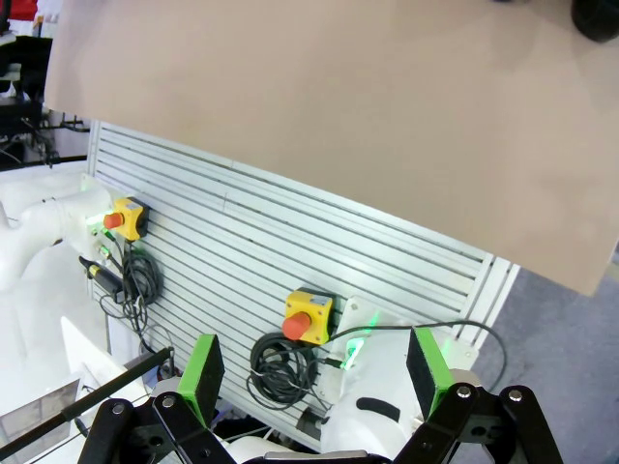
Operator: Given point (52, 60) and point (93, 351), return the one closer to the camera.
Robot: point (52, 60)
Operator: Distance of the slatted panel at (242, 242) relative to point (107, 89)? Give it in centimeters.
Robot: approx. 41.5 cm
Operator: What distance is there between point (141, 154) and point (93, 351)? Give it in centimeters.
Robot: approx. 62.6 cm
